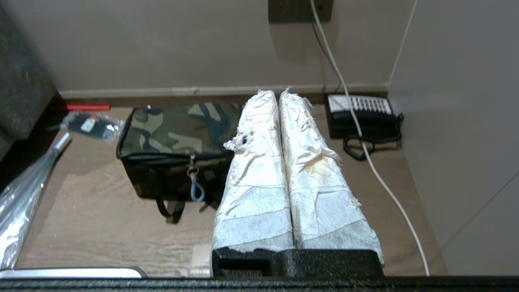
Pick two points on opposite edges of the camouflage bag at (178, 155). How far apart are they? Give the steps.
True span ≈ 29.9 cm
Edge pixels: (178, 107), (178, 216)
Span in pixels = 216 − 107 = 109 px
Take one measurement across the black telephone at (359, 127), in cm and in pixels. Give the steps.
True span ≈ 21.6 cm
Edge pixels: (328, 126), (399, 130)
Span in pixels = √((399 − 328)² + (130 − 126)²) = 71 px
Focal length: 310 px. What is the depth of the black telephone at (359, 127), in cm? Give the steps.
Distance from the camera = focal length × true span / span in pixels = 310 × 21.6 / 71 = 94.3 cm
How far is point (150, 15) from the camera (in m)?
0.877
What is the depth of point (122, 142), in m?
0.789
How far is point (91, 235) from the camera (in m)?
0.814
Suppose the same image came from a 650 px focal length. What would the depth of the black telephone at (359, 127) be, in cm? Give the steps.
Distance from the camera = focal length × true span / span in pixels = 650 × 21.6 / 71 = 197.7 cm
